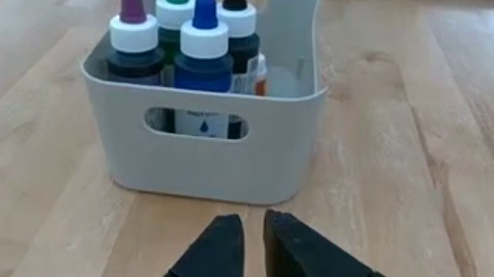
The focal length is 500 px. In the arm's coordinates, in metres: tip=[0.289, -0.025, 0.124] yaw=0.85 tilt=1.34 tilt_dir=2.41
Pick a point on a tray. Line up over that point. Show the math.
Tray: pixel (207, 149)
Spot straight below the gripper: below the picture
Offset right in the picture ≈ -0.004 m
Offset up in the picture ≈ 0.155 m
Picture right, in the arm's axes = (cos(yaw), sin(yaw)) = (cos(0.85), sin(0.85)) = (0.660, 0.751)
Picture up, in the arm's axes = (-sin(yaw), cos(yaw)) = (-0.751, 0.660)
Move = offset right × picture right + offset up × picture up = -0.004 × (0.660, 0.751) + 0.155 × (-0.751, 0.660) = (-0.119, 0.099) m
Target = tip + move = (0.289, -0.025) + (-0.119, 0.099) = (0.170, 0.074) m
Distance to move = √((-0.119)² + 0.099²) = 0.155 m
Lined up already (within 0.02 m)? 0.155 ≥ 0.02, so no
